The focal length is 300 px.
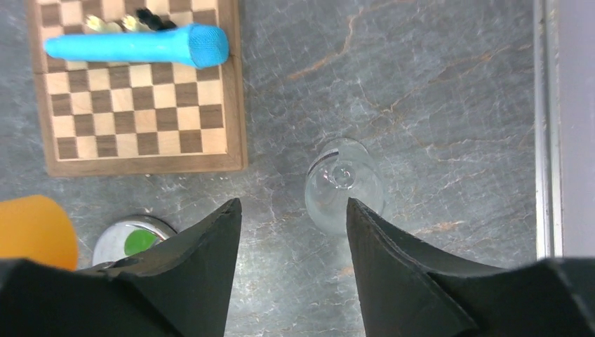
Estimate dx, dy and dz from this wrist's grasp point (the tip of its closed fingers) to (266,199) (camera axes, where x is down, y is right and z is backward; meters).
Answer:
(0.023, -0.038, -0.263)

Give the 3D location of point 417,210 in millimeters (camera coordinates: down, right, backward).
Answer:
(52, 155, -386)

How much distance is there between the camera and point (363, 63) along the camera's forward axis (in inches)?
14.87

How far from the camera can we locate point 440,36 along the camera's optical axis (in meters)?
0.36

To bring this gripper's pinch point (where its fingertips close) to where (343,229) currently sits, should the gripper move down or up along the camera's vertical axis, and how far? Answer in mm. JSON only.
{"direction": "down", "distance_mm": 63}

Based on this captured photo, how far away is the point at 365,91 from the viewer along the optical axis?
381mm

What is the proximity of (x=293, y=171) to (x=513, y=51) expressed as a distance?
0.984 feet

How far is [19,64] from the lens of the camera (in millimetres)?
442

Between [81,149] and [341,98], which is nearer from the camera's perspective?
[341,98]

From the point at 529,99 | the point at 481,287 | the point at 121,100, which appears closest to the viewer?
the point at 481,287

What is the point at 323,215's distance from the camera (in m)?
0.40

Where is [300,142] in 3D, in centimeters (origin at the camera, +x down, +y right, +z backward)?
(-3.5, 0.6, -39.8)

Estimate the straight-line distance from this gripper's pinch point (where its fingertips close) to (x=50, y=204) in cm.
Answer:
22.2

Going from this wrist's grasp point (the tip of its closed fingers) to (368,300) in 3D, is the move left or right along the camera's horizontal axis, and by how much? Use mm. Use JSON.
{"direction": "right", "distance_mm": 27}

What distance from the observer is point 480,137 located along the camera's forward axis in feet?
1.21

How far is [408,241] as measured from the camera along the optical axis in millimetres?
90

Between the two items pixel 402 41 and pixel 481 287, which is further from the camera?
pixel 402 41

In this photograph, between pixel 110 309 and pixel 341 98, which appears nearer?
pixel 110 309

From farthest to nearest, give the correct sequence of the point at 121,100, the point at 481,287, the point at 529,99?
the point at 121,100 > the point at 529,99 > the point at 481,287

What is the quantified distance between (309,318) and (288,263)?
0.08 metres

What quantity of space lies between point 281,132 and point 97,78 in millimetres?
255

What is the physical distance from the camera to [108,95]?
0.40 meters

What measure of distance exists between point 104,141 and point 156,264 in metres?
0.41

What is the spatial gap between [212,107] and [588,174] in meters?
0.45

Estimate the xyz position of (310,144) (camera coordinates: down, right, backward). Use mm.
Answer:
(-33, 19, -396)

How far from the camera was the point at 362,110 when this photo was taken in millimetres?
383

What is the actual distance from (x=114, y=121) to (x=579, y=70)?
56.5 cm
